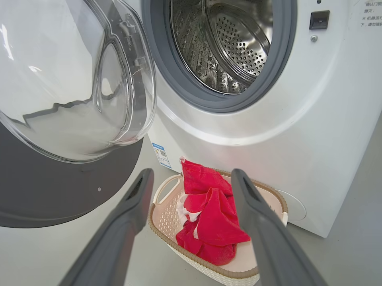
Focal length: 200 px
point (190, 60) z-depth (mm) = 544
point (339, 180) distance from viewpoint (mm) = 343
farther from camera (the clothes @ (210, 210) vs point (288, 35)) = clothes @ (210, 210)
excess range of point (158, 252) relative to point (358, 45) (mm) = 292
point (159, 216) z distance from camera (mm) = 476
